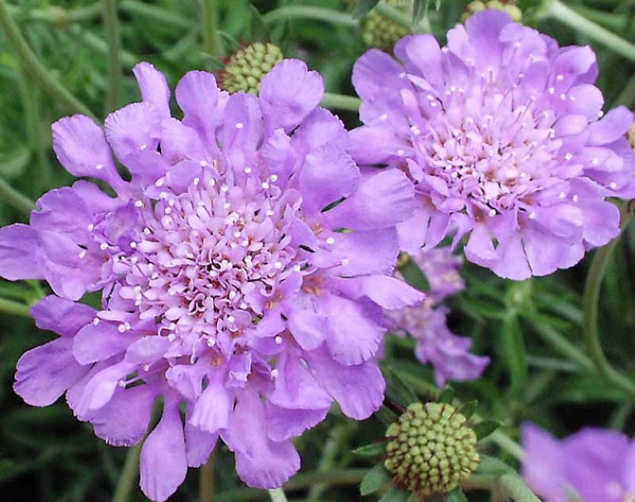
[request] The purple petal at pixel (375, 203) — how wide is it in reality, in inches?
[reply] 0.3 inches.
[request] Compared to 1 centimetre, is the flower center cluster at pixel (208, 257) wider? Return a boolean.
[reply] True
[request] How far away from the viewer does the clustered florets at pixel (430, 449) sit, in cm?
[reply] 25.0 centimetres.
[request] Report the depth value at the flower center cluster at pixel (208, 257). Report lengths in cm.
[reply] 23.7 centimetres.
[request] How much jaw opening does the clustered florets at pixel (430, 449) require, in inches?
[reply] 0.6 inches.
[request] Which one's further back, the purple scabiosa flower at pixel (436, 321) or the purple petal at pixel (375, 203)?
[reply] The purple scabiosa flower.
